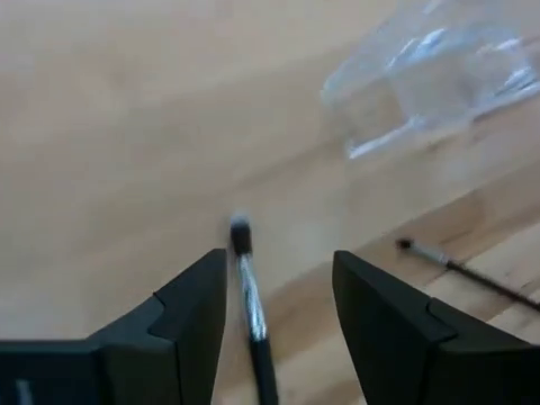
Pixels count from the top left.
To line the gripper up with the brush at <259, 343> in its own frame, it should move 0.3 inches to the left and 3.8 inches down.
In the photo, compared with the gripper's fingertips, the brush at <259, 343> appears lower.
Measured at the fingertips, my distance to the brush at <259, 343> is 5.0 inches.
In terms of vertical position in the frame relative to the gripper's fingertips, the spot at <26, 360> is further down.
